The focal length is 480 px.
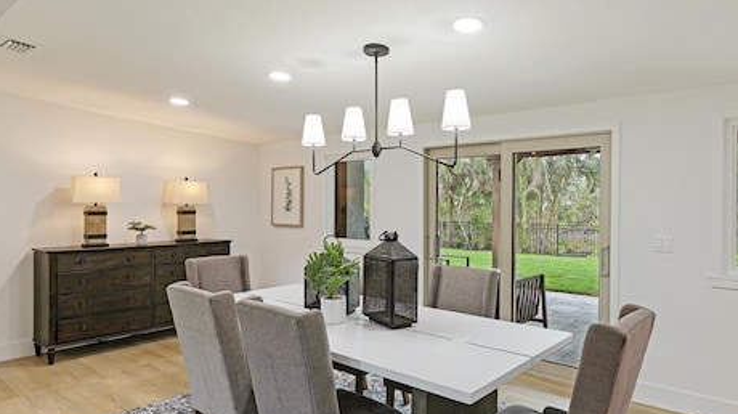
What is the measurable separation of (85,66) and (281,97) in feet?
4.19

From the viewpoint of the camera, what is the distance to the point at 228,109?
4.37 metres

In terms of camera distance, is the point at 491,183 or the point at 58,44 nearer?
the point at 58,44

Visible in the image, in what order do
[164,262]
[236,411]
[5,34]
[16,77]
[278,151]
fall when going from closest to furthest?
[236,411] < [5,34] < [16,77] < [164,262] < [278,151]

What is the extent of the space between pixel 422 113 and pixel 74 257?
3.25m

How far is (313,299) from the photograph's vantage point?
2771 mm

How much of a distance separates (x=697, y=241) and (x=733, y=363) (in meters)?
0.82

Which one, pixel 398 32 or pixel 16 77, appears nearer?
pixel 398 32

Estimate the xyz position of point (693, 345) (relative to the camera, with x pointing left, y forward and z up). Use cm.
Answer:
(-225, 313, -96)

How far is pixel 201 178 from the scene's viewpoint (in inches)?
227

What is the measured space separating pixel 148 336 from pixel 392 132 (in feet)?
12.7

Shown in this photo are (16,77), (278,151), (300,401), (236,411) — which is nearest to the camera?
(300,401)

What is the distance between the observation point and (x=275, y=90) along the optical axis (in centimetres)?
360

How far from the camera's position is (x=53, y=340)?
4.20 metres

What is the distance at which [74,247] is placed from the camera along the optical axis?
4455 millimetres

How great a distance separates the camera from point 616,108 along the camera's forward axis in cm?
345

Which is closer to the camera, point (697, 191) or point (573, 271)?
point (697, 191)

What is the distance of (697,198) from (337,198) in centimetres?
362

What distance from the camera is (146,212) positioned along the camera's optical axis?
525cm

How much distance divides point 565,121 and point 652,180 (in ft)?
2.61

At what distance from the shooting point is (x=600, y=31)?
2.20 m

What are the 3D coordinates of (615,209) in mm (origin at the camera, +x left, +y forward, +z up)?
(-1872, 3473, -18)

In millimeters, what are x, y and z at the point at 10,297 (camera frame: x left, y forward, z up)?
(3112, 4412, -792)
